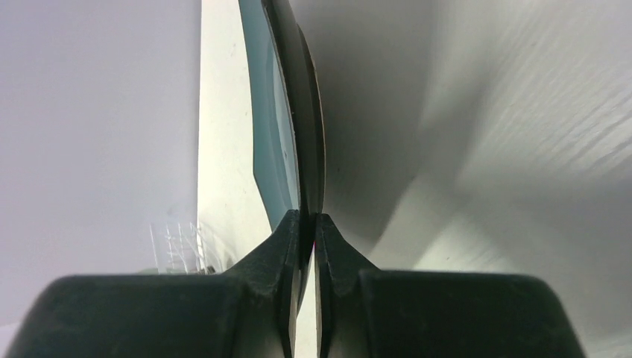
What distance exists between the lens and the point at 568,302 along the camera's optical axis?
0.106 m

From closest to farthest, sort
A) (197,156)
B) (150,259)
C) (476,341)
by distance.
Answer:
1. (476,341)
2. (197,156)
3. (150,259)

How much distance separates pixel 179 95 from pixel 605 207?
63.4 cm

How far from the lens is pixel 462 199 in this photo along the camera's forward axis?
0.137 meters

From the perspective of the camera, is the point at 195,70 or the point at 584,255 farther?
the point at 195,70

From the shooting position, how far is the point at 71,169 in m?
0.623

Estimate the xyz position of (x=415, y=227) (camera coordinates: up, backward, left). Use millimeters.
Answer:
(-25, -165, -52)

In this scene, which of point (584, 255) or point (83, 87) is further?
point (83, 87)

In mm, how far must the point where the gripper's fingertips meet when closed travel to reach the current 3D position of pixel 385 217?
56

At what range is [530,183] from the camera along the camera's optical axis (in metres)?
0.112

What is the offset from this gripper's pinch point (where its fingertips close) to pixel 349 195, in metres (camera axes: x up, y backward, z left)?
(0.007, -0.065, -0.027)

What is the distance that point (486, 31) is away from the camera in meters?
0.118

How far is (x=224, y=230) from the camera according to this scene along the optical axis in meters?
0.597

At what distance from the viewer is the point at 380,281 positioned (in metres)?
0.034

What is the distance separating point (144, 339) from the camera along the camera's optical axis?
0.095ft

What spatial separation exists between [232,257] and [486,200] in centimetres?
50.7

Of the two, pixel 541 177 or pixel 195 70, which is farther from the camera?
pixel 195 70

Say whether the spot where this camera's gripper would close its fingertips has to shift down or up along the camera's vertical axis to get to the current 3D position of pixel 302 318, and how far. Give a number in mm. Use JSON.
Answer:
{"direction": "down", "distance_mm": 119}

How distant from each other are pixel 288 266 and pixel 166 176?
0.734 m

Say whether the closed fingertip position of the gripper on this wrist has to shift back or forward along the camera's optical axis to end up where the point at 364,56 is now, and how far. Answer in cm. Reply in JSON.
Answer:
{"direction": "forward", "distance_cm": 3.0}

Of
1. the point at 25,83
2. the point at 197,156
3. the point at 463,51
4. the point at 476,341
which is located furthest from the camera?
the point at 197,156

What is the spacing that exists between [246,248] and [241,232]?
0.086 feet

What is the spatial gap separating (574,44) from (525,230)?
6.2 cm

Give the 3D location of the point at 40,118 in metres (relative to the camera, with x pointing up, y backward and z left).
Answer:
(0.100, -0.529, 0.452)

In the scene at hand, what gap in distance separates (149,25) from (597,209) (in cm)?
57.9

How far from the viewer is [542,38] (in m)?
0.102

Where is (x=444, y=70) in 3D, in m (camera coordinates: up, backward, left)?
(0.046, -0.136, -0.055)
